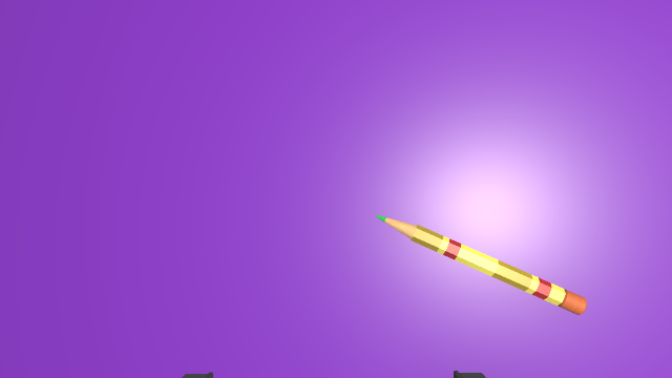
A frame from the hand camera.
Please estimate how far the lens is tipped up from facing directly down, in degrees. 10
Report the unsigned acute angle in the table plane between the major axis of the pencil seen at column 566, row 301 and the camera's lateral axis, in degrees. 24
